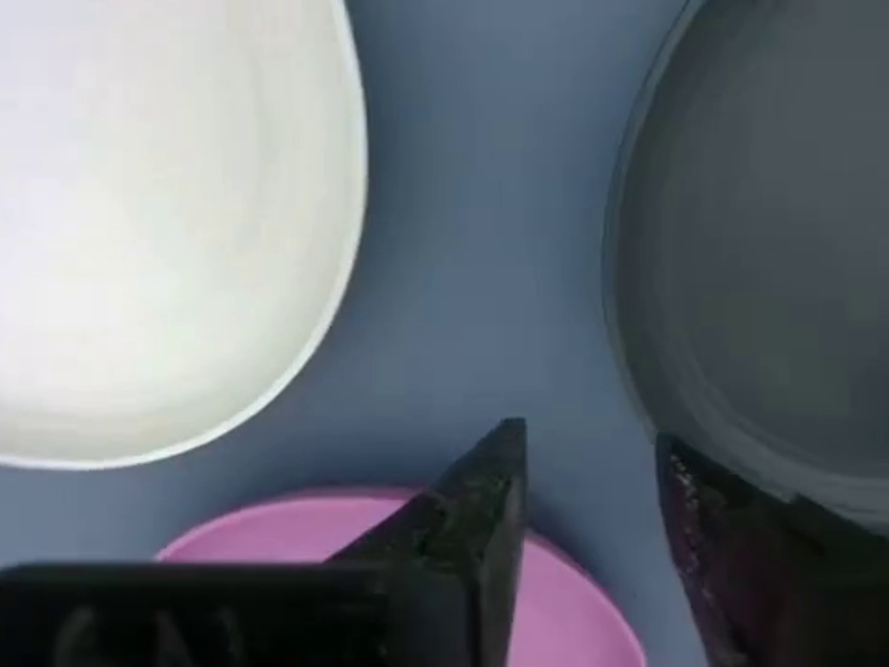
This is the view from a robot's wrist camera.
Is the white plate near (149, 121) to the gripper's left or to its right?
left
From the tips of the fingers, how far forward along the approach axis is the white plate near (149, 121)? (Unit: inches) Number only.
2.7
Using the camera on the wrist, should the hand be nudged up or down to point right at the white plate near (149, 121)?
up
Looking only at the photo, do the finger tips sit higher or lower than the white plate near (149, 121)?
lower
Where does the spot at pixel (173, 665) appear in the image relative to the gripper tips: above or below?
below
